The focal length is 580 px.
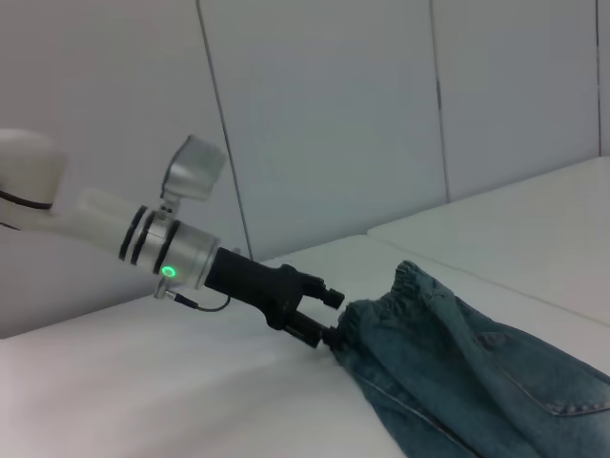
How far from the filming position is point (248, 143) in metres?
0.877

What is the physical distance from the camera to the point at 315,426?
48.8 cm

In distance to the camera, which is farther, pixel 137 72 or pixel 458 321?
pixel 137 72

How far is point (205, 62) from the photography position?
32.47 inches

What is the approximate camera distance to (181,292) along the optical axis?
2.792 ft

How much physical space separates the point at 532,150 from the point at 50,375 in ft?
2.982

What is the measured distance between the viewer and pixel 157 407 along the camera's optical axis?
0.561 meters

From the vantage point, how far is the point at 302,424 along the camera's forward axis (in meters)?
0.495

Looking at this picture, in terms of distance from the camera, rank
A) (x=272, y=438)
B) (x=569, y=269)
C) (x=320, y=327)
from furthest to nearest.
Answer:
(x=569, y=269) > (x=320, y=327) > (x=272, y=438)

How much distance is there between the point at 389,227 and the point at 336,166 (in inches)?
5.54

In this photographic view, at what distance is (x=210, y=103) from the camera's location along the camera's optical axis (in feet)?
2.757

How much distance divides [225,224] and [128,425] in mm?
402

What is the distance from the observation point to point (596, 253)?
742 mm

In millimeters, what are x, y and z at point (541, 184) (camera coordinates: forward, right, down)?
(1082, 429, -86)

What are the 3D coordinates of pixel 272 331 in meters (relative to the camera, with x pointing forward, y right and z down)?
(0.678, -0.046, 0.118)

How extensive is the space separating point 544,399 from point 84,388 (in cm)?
45.7

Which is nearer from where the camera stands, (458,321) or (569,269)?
(458,321)

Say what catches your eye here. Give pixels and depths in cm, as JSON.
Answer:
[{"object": "waist", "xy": [410, 287], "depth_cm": 59.6}, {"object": "white panelled wall", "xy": [315, 114], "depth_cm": 91.2}]
